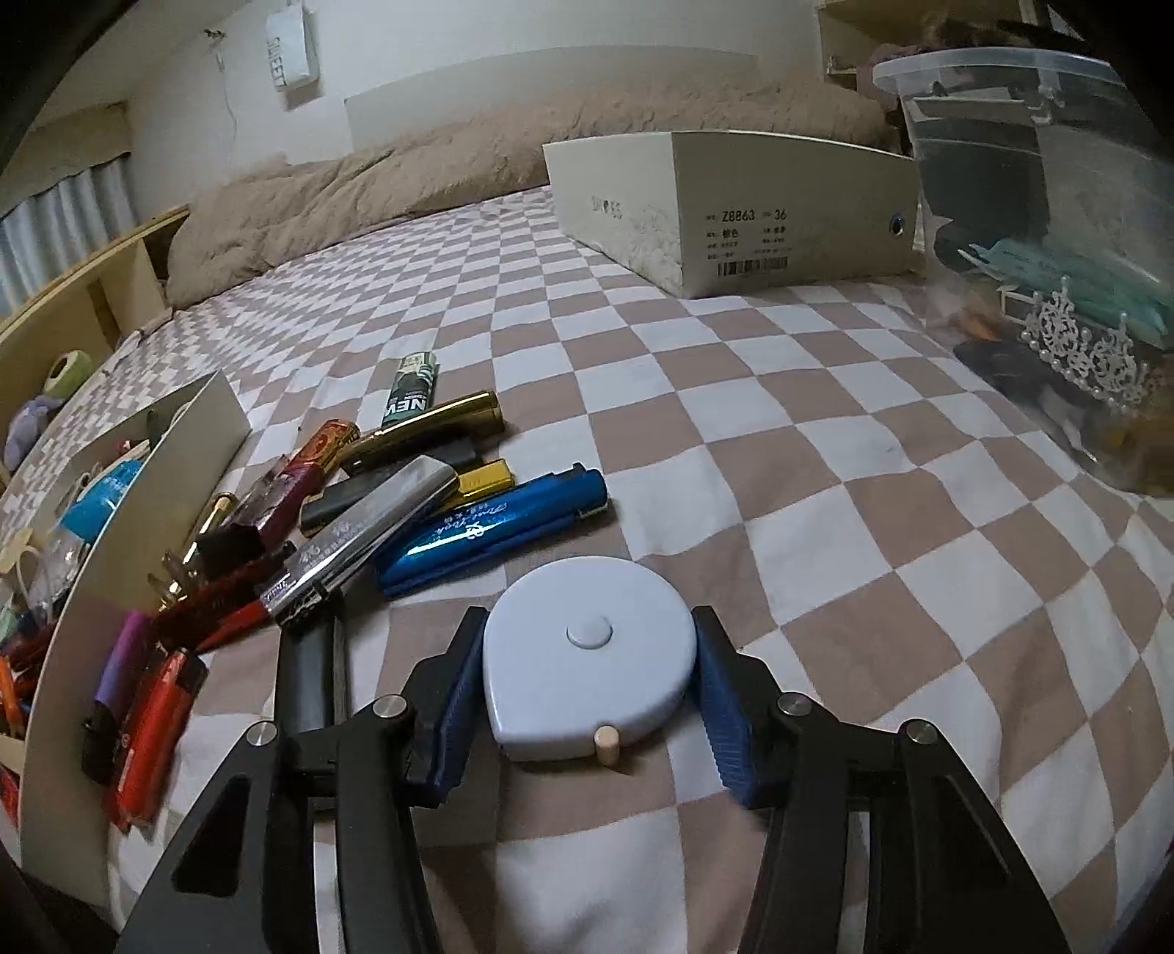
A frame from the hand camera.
**Question:** Find the true width of the white round disc. Roughly is fine. Reply in plain English.
**Answer:** The white round disc measures 2 in across.

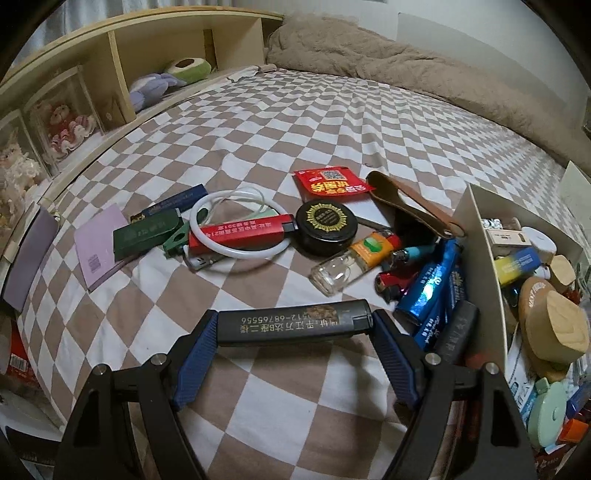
**Question:** Find the true width of the glossy round black tin. Roughly is fine. Reply in plain English.
**Answer:** The glossy round black tin measures 2 in across.

